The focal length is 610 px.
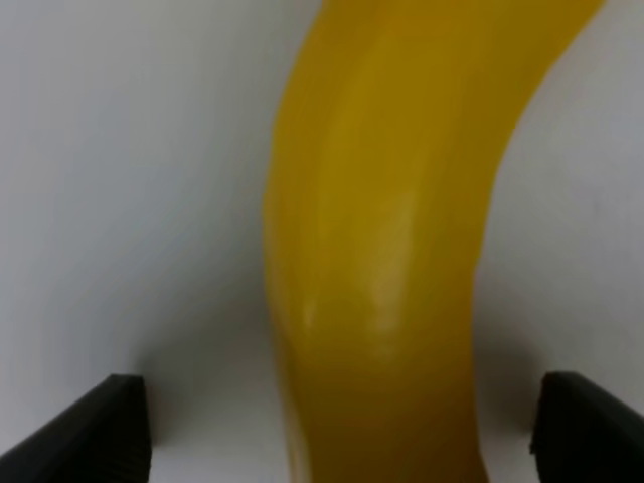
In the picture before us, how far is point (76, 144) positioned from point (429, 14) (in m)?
0.075

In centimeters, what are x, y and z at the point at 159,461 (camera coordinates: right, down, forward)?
(-3.6, 5.0, 13.8)

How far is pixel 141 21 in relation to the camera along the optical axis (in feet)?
0.402

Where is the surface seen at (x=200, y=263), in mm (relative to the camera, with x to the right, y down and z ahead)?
(-26, 5, 131)

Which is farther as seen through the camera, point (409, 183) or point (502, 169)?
point (502, 169)

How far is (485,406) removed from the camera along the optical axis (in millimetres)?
137

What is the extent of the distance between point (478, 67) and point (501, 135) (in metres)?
0.013

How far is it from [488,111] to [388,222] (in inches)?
1.04

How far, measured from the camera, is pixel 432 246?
95 mm

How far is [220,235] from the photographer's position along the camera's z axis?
0.130 m

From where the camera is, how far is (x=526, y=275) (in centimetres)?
13.2

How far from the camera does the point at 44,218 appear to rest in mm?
129

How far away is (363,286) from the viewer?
91mm

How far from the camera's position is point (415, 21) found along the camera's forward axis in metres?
0.094

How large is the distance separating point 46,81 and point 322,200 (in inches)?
2.70

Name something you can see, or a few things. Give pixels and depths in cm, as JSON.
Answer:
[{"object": "banana", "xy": [381, 253], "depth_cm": 9.1}]

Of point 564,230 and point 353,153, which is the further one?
point 564,230
